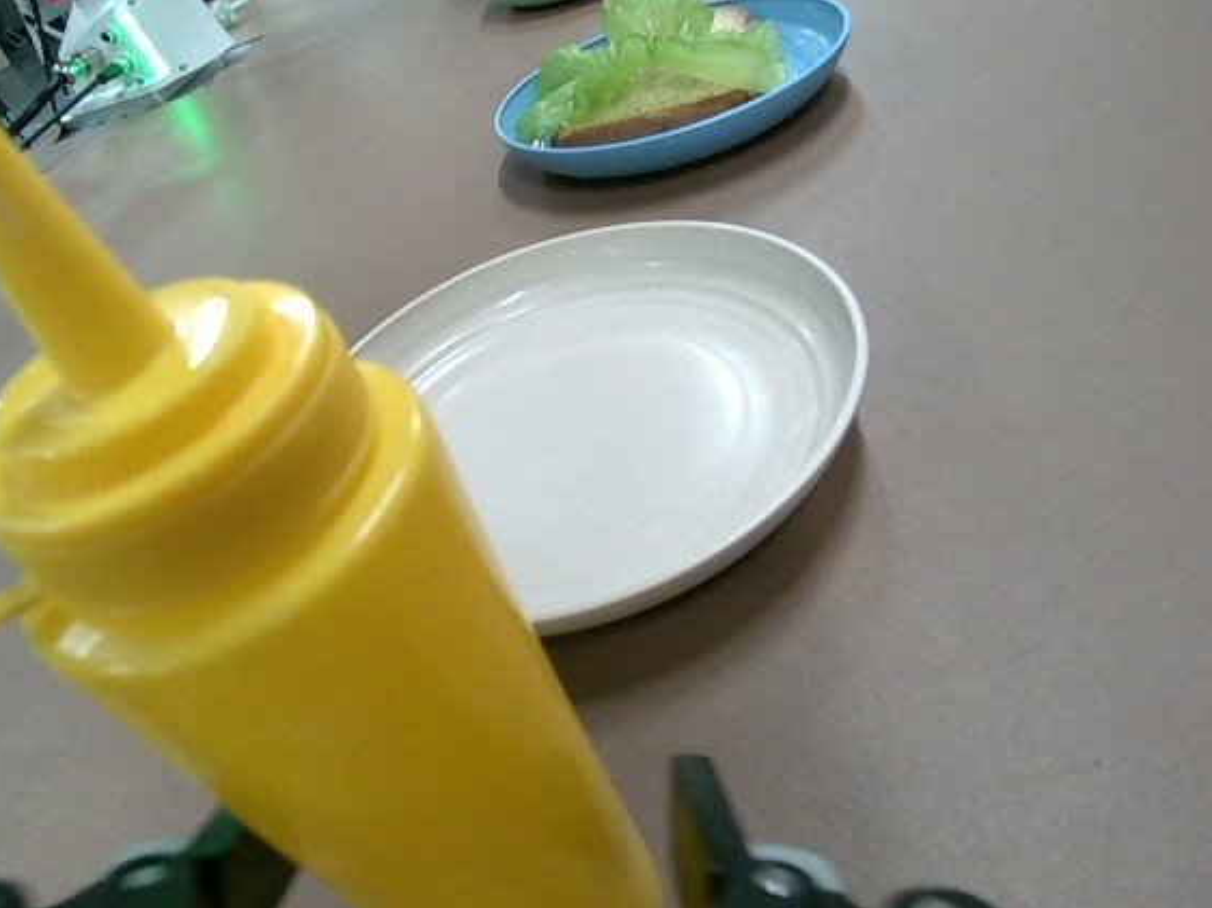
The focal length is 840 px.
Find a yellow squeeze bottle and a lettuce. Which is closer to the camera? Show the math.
Yellow squeeze bottle: at (223, 497), depth ≈ 6.8 cm
Lettuce: at (658, 26), depth ≈ 44.8 cm
Depths: 6.8 < 44.8
Answer: yellow squeeze bottle
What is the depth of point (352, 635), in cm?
7.7
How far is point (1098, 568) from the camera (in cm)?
19.6
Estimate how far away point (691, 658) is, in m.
0.213
